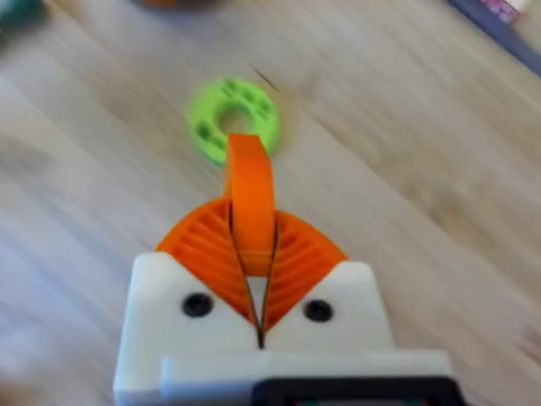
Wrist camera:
Prompt: depth from camera for the spot at column 431, row 174
Response: roughly 44.5 cm

Prompt: depth from camera for the spot at column 102, row 182
Response: roughly 39.9 cm

Prompt: depth from camera for the spot at column 344, row 165
Response: roughly 43.4 cm

